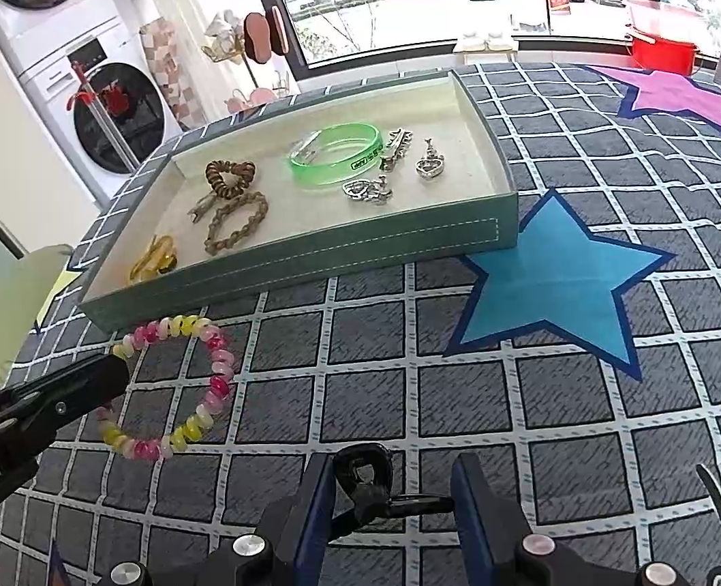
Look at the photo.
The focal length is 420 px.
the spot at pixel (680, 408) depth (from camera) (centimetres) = 13
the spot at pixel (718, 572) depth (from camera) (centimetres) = 8
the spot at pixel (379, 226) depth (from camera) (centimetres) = 21
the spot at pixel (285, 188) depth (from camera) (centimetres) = 32
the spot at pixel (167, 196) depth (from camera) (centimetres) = 38
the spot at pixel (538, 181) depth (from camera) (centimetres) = 25
